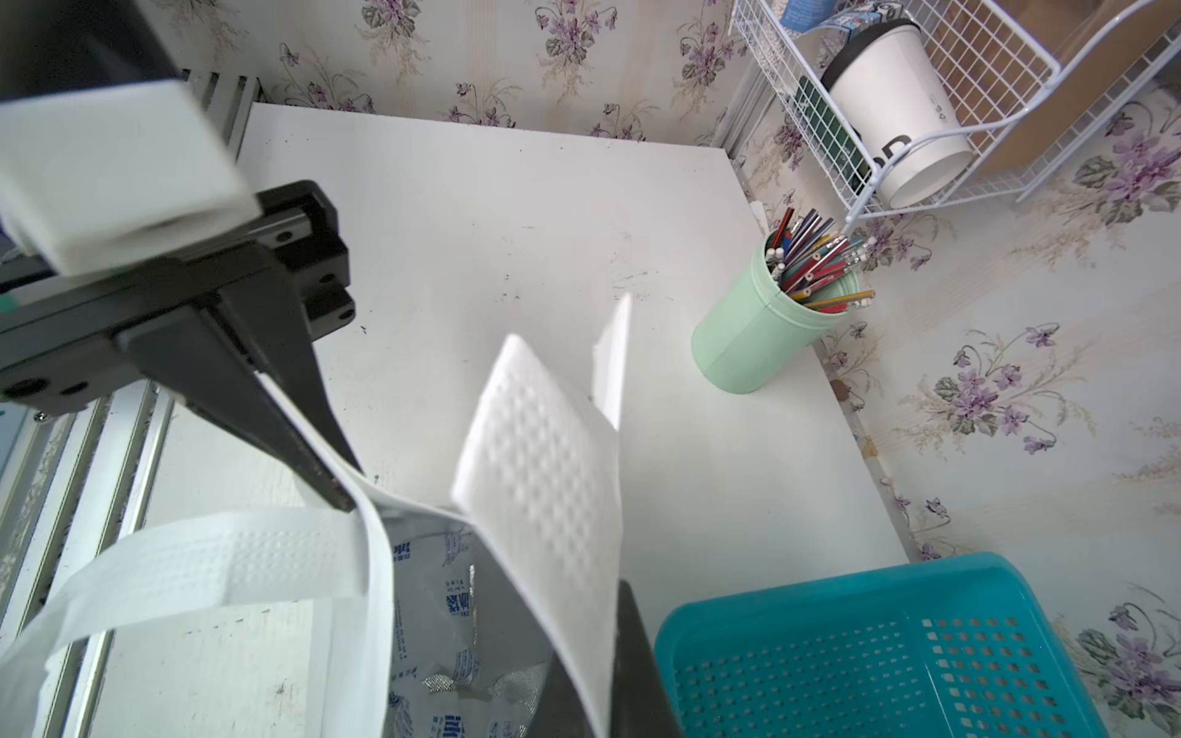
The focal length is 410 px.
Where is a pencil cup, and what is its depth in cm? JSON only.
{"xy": [756, 326], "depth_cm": 41.0}
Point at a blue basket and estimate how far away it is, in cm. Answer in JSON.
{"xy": [920, 649], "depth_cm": 41.1}
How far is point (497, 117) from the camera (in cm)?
65.6
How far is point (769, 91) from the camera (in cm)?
67.3
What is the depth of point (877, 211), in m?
0.370
